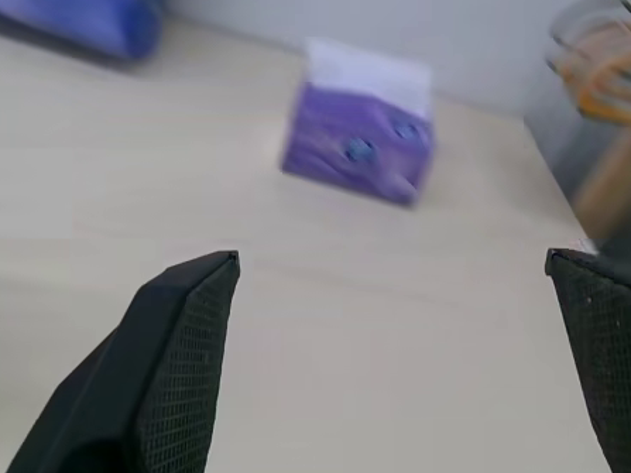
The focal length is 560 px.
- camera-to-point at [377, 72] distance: 48.7 cm
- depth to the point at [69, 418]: 6.2 cm
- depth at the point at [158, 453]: 6.6 cm
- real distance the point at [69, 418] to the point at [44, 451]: 0.4 cm
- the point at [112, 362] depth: 6.8 cm
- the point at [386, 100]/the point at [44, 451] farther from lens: The point at [386, 100]
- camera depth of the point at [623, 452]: 7.7 cm
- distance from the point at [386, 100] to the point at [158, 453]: 43.6 cm
